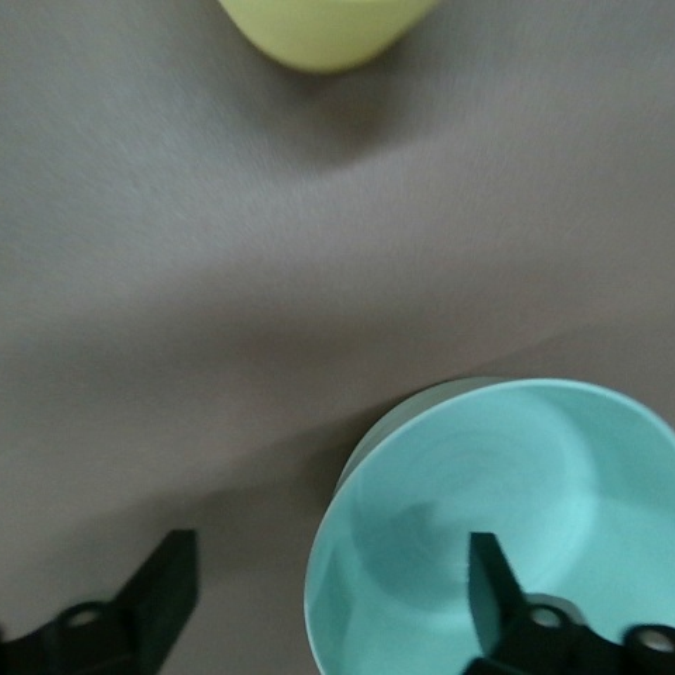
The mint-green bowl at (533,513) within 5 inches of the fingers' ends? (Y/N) Y
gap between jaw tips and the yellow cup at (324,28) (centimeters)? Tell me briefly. Straight-line range from the fingertips to the yellow cup at (324,28): 14.2 centimeters.
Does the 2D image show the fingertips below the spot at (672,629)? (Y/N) N.
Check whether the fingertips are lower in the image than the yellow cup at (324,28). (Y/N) Y.
